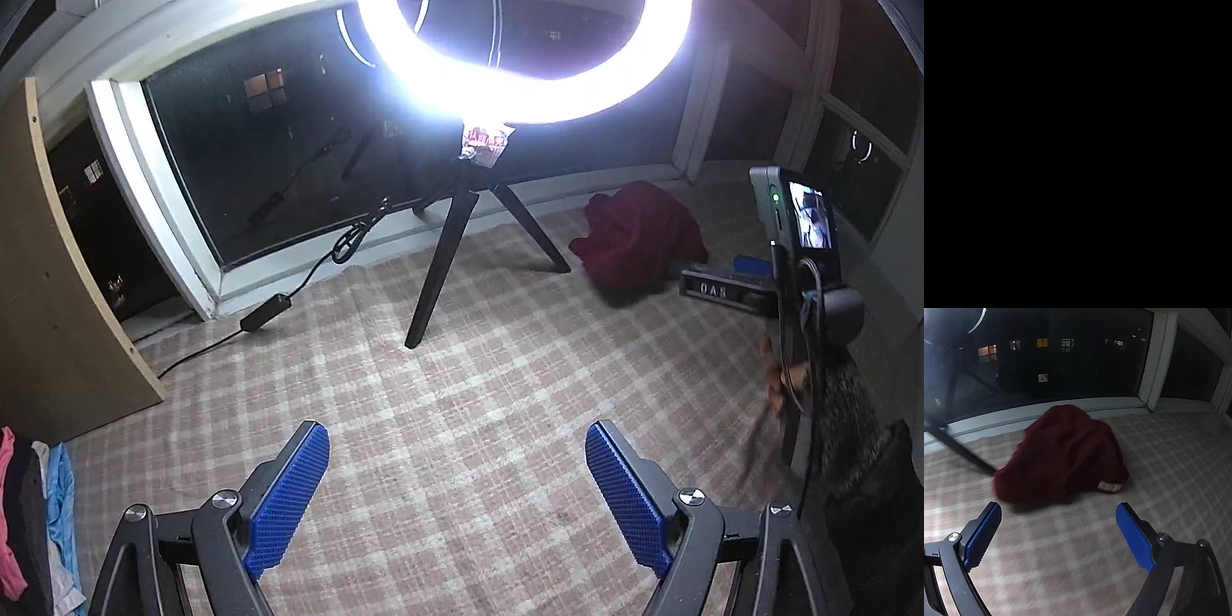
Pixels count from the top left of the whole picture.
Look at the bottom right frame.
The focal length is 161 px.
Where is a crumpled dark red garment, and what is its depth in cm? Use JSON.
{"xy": [1065, 457], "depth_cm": 20.3}
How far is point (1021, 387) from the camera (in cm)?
36.7
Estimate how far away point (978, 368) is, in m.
0.294
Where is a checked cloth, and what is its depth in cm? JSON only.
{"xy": [1175, 473], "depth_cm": 25.6}
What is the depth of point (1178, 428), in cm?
36.6
